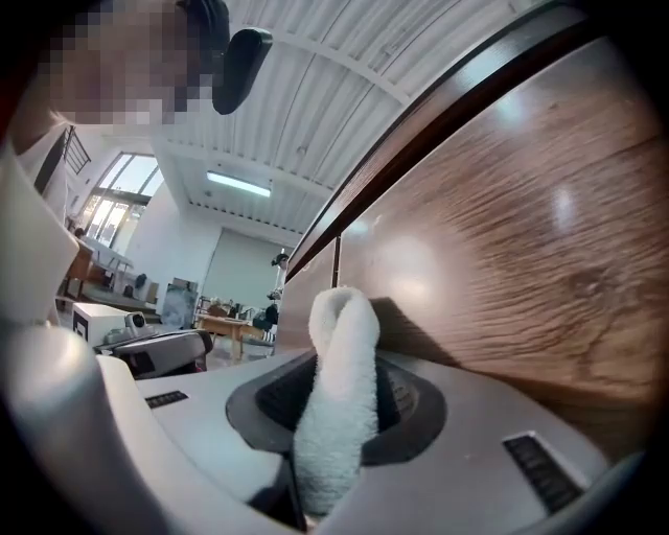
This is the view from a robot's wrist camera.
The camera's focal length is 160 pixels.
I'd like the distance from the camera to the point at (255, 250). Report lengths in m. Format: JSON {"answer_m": 3.92}
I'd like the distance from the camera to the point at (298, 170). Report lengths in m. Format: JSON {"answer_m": 2.40}
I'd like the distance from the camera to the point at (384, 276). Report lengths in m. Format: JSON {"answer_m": 0.12}
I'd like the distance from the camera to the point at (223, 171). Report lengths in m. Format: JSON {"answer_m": 2.22}
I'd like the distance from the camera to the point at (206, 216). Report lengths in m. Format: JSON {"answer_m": 3.26}
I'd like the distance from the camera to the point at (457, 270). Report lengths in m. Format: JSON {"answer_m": 0.07}
